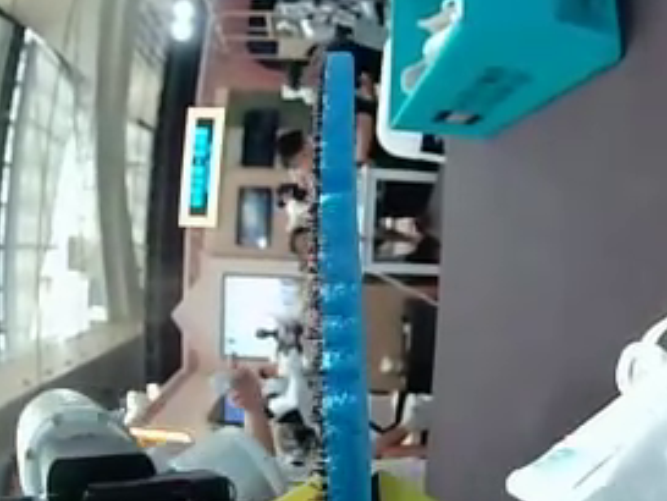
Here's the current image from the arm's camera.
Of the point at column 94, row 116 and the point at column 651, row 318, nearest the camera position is the point at column 651, row 318.
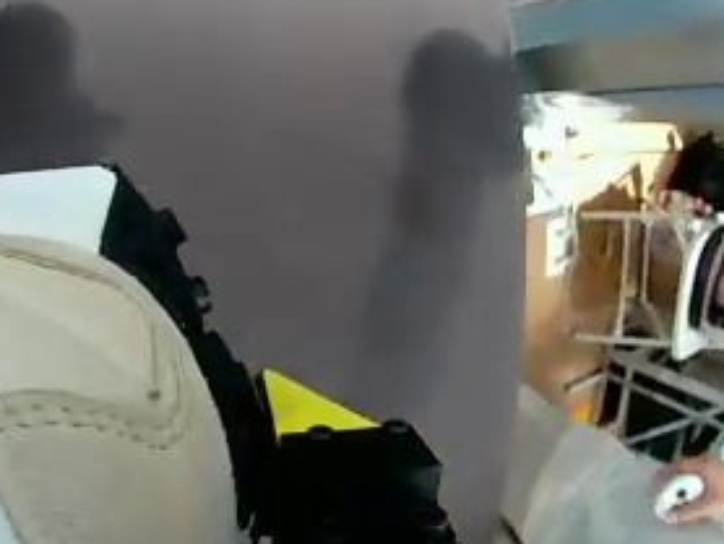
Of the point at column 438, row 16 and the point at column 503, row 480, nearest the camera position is the point at column 438, row 16.
